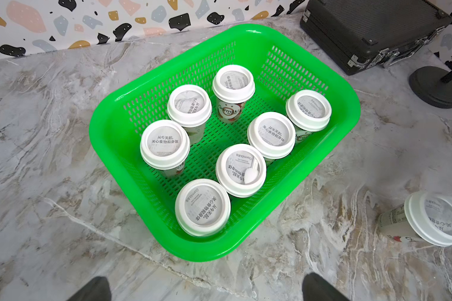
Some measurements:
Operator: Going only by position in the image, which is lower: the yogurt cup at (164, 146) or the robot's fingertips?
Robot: the robot's fingertips
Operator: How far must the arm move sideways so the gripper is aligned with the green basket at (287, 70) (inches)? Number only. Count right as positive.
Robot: +6.2
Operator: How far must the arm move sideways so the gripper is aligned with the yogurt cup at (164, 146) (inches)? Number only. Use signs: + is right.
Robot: -2.3
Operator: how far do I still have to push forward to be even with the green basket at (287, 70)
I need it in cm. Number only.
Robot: 36.2
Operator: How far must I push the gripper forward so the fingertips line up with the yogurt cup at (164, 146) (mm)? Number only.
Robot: 211
